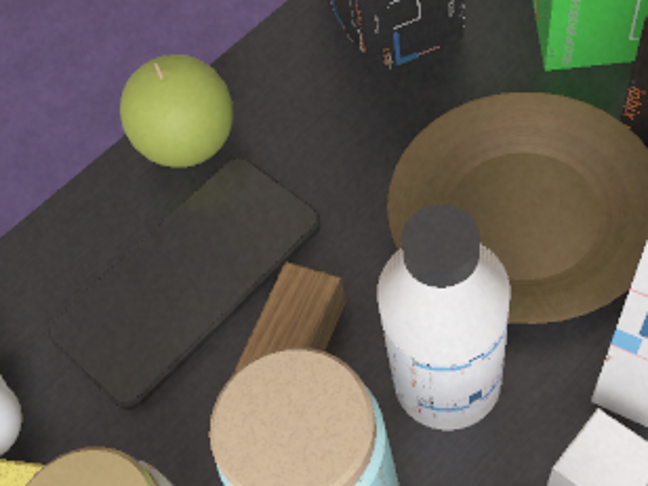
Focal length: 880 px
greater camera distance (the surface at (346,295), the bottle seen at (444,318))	the surface at (346,295)
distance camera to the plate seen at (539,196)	502 millimeters
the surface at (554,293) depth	461 millimeters
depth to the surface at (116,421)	471 millimeters
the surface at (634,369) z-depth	386 millimeters
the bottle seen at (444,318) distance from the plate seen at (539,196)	178 millimeters
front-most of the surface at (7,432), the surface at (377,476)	the surface at (377,476)
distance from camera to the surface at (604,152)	501 millimeters
